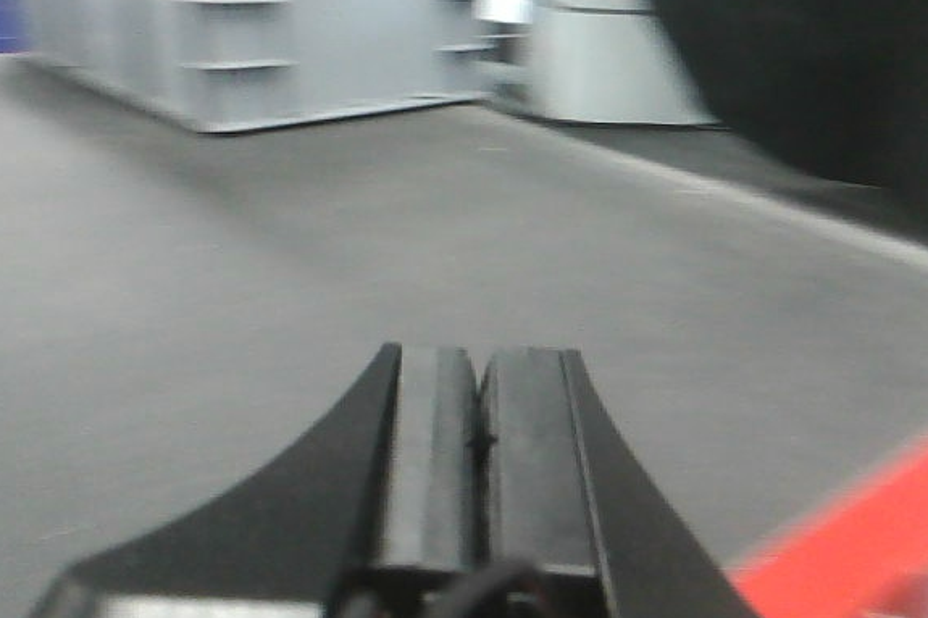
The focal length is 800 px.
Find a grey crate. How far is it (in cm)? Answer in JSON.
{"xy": [225, 15], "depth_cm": 79.2}
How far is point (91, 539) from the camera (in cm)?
28.6
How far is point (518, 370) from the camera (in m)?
0.102
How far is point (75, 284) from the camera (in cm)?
48.4
